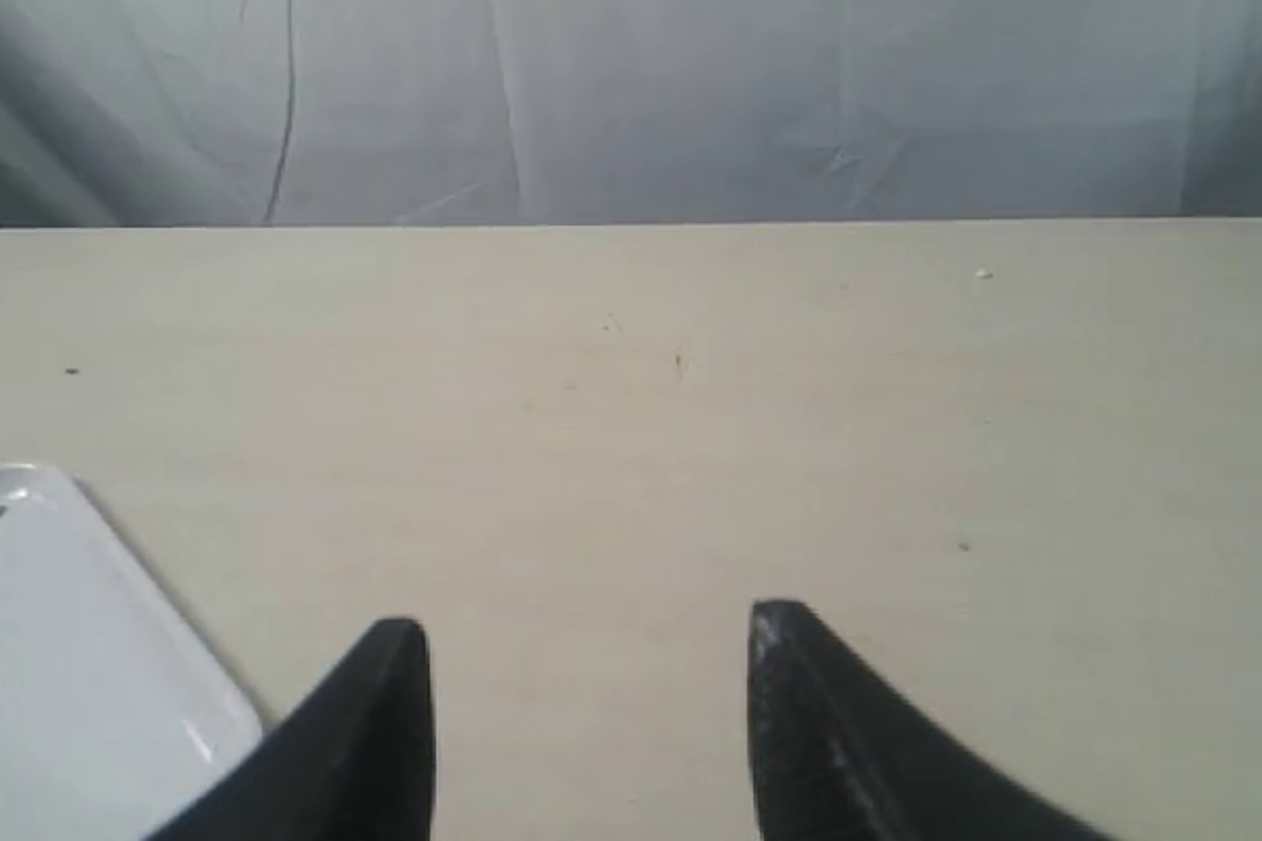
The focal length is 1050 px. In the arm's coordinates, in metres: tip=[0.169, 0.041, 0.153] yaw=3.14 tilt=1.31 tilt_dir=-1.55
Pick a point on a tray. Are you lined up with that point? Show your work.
Tray: at (50, 639)
Where the gripper would land if lowered vertically: below the picture
Error right in the picture ≈ -0.205 m
Error up in the picture ≈ 0.190 m
Picture right, in the arm's axes = (cos(yaw), sin(yaw)) = (cos(3.14), sin(3.14)) = (-1.000, 0.002)
Picture up, in the arm's axes = (-sin(yaw), cos(yaw)) = (-0.002, -1.000)
Move = error right × picture right + error up × picture up = -0.205 × (-1.000, 0.002) + 0.190 × (-0.002, -1.000) = (0.205, -0.190) m
Goal = tip + move = (0.169, 0.041) + (0.205, -0.190) = (0.374, -0.149) m
Distance to move = √(0.205² + (-0.190)²) = 0.280 m
Lined up (within 0.02 m)? 0.280 ≥ 0.02, so no
